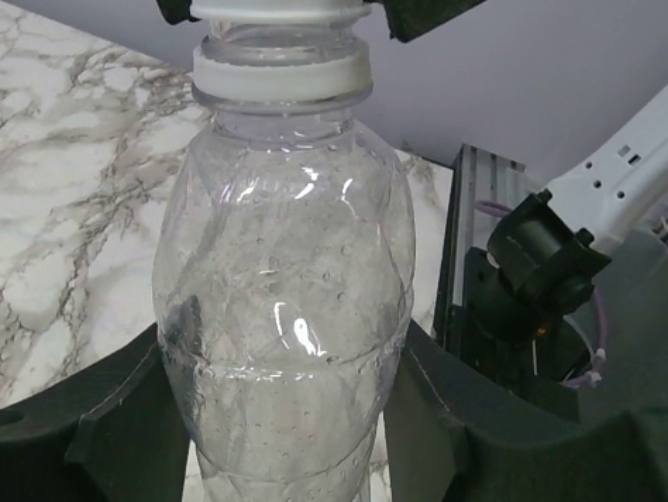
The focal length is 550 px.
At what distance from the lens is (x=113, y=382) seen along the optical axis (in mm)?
90

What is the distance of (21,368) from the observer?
0.39 meters

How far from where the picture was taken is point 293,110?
0.09 meters

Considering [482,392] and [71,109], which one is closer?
[482,392]

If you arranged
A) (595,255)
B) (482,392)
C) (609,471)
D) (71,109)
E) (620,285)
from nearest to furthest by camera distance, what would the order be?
(609,471) < (482,392) < (595,255) < (71,109) < (620,285)

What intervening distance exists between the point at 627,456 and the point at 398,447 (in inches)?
3.09

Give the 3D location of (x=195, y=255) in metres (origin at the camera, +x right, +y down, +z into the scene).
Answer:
(-0.024, 0.001, 0.094)

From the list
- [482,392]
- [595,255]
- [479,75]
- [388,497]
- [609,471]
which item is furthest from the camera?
[479,75]

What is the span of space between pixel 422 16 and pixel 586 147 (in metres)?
0.74

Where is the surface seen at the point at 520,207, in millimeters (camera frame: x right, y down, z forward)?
(156, -36, 467)

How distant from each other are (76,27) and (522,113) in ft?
2.05

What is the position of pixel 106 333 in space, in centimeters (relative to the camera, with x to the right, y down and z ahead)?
(-18.1, 6.6, 43.3)

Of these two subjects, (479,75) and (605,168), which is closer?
(605,168)

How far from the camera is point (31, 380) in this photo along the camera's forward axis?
0.39 meters

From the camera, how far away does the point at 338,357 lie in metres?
0.10

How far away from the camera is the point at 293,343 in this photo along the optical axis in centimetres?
9.4

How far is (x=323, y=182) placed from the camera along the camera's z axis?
0.309 feet

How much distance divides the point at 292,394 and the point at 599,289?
0.63 metres

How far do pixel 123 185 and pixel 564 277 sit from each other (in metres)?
0.42

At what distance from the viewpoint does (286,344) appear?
3.68 inches

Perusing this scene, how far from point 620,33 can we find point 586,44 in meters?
0.04

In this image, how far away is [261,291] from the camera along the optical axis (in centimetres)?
9.3
